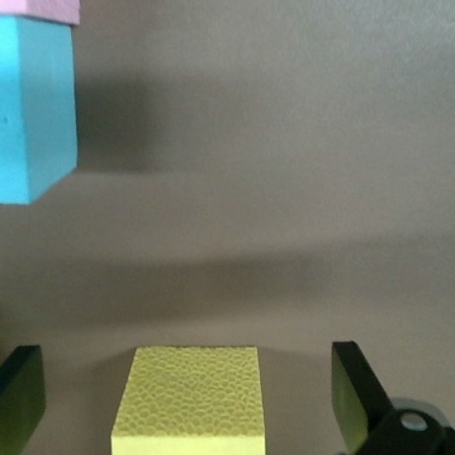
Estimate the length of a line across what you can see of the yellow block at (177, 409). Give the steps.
Actual span ≈ 6.1 cm
Endpoints: (118, 409), (262, 409)
Span in the image = 262 - 118 = 144 px
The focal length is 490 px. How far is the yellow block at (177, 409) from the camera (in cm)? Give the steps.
Distance from the camera = focal length · actual span / span in the image = 490 · 6.1 / 144 = 20.8 cm
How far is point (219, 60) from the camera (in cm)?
21.0
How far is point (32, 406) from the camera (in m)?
0.14
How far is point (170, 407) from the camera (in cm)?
20.7
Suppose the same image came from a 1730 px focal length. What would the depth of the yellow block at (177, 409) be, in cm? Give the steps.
Distance from the camera = focal length · actual span / span in the image = 1730 · 6.1 / 144 = 73.3 cm
